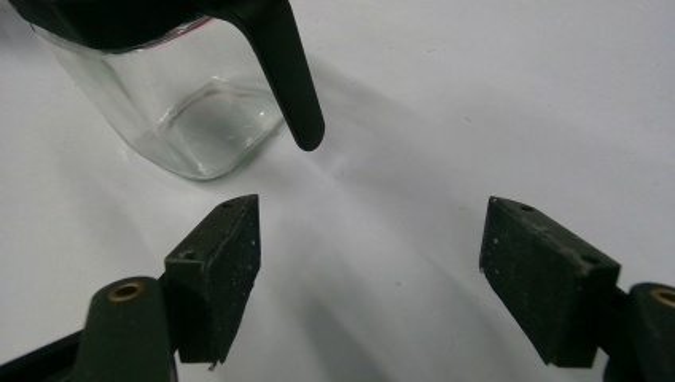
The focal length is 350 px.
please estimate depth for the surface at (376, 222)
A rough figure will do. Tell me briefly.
Looking through the camera, the surface at (376, 222) is about 13 cm away.
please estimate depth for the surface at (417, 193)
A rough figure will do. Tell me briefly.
Looking through the camera, the surface at (417, 193) is about 14 cm away.
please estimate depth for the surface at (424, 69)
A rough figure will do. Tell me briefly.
Looking through the camera, the surface at (424, 69) is about 19 cm away.
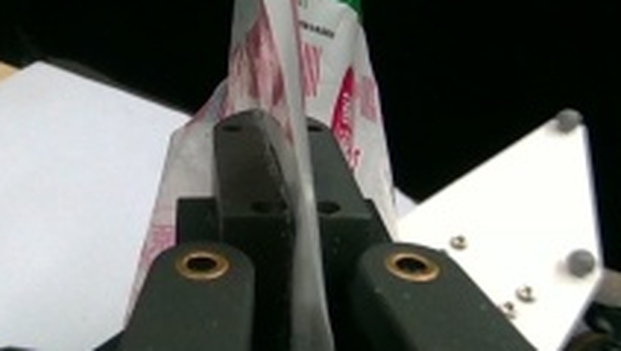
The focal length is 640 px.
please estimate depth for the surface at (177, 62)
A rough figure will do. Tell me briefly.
Looking through the camera, the surface at (177, 62) is about 153 cm away.
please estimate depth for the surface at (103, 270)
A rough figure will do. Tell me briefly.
Looking through the camera, the surface at (103, 270) is about 43 cm away.
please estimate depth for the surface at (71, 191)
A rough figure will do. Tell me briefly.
Looking through the camera, the surface at (71, 191) is about 49 cm away.
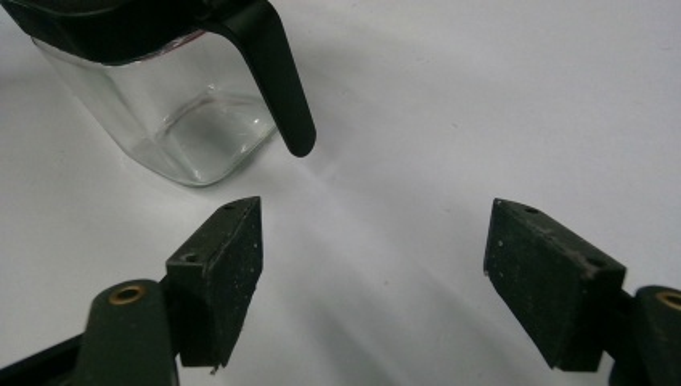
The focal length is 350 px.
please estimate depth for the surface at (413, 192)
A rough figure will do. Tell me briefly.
Looking through the camera, the surface at (413, 192) is about 15 cm away.
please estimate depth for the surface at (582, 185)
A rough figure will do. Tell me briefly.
Looking through the camera, the surface at (582, 185) is about 14 cm away.
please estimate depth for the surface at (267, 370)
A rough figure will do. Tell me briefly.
Looking through the camera, the surface at (267, 370) is about 11 cm away.
